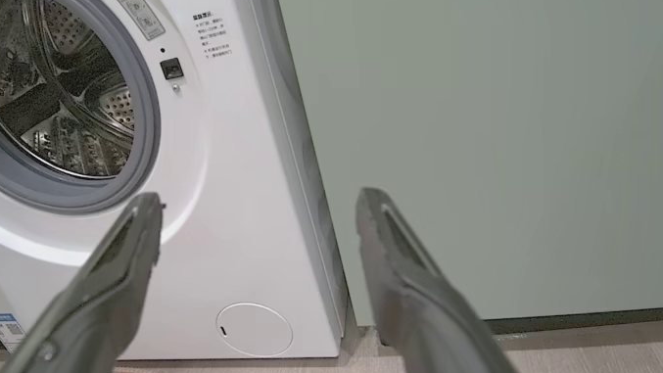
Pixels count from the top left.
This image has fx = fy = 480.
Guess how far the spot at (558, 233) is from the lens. The spot at (558, 233) has a depth from the camera of 0.585 metres.
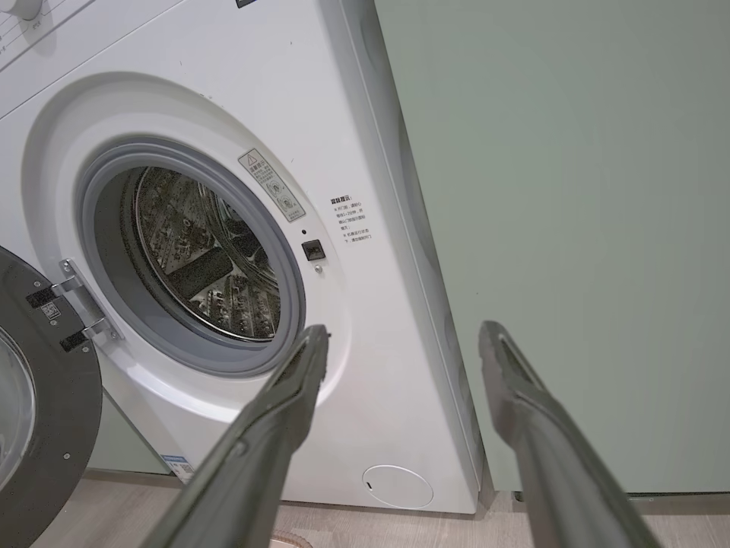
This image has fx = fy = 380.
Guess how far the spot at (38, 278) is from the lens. The spot at (38, 278) has a depth from the camera of 0.539 metres.
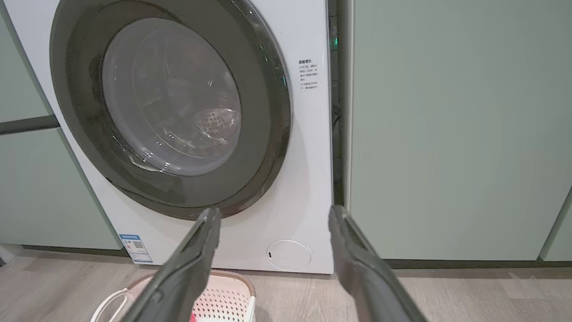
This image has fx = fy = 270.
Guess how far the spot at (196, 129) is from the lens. The spot at (196, 129) has a depth from the camera of 0.560 metres.
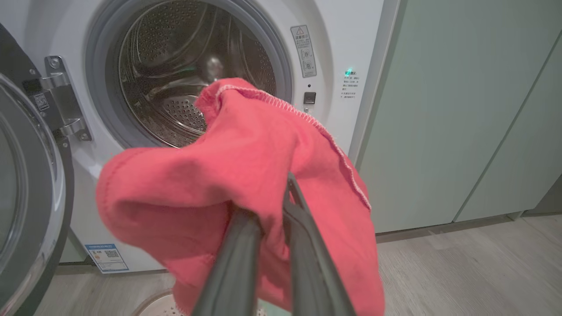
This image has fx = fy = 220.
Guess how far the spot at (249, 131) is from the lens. The spot at (249, 131) has a depth from the camera of 0.095 metres.
